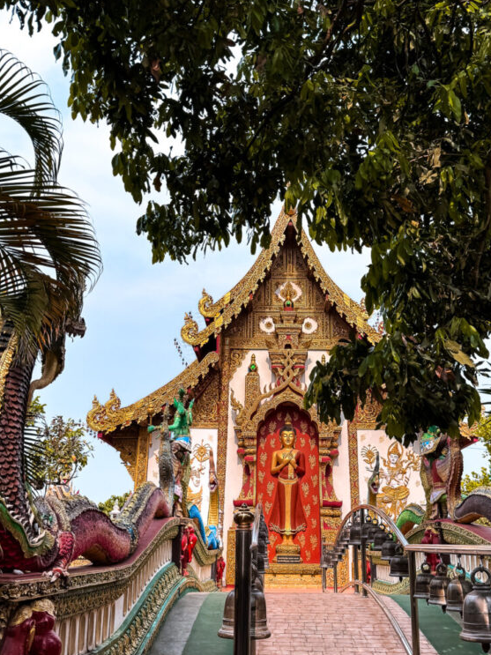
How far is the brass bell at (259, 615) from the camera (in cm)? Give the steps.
Endpoints: (254, 592), (261, 639)
Actual size ≈ 30.4 cm
Size in the image = sqrt((261 - 254)^2 + (639 - 592)^2) = 48 px
Focal length ≈ 630 px
Distance = focal length * actual size / size in the image = 630 * 30.4 / 48 = 399.0 cm
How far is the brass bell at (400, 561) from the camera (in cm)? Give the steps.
Endpoints: (399, 544), (399, 579)
Actual size ≈ 32.0 cm
Size in the image = 579 - 544 = 35 px
Distance = focal length * actual size / size in the image = 630 * 32.0 / 35 = 576.0 cm
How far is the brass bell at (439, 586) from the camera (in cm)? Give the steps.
Endpoints: (441, 561), (436, 605)
Actual size ≈ 32.1 cm
Size in the image = sqrt((441 - 436)^2 + (605 - 561)^2) = 44 px
Distance = focal length * actual size / size in the image = 630 * 32.1 / 44 = 459.6 cm
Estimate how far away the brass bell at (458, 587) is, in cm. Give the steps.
Endpoints: (464, 569), (447, 611)
Actual size ≈ 28.5 cm
Size in the image = sqrt((464 - 447)^2 + (611 - 569)^2) = 45 px
Distance = focal length * actual size / size in the image = 630 * 28.5 / 45 = 399.0 cm
